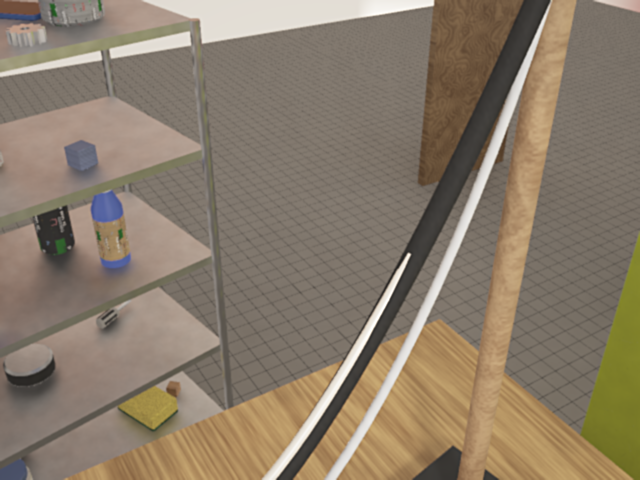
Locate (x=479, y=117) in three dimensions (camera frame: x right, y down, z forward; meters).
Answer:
(0.074, -0.057, 0.322)

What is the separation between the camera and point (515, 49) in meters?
0.32

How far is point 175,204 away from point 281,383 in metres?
1.07

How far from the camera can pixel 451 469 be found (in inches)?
22.22

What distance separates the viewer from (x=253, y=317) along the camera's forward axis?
6.872 ft

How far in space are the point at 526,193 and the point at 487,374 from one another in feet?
0.43

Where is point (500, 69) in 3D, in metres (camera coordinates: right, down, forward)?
(0.083, -0.078, 0.319)

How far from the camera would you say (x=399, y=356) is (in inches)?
14.36

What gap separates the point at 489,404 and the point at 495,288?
0.09 metres

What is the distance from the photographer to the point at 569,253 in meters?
2.40

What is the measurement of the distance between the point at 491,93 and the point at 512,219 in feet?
0.29

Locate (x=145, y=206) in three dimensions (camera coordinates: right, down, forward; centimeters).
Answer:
(-34.7, -6.7, 138.3)

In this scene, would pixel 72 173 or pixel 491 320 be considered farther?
pixel 72 173

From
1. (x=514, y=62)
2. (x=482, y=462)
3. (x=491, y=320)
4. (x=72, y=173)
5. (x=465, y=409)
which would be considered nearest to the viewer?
(x=514, y=62)

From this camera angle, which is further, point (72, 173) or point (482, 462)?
point (72, 173)

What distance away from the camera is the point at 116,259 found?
3.918 feet

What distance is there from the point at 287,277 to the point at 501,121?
1.95 m

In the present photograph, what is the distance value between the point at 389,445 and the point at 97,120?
86.1cm

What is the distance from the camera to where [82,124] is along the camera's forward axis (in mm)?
1210

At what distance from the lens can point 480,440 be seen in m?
0.48

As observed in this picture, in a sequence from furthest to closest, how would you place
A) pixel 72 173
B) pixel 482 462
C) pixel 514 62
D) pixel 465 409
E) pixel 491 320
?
pixel 72 173 → pixel 465 409 → pixel 482 462 → pixel 491 320 → pixel 514 62

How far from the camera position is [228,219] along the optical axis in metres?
2.58
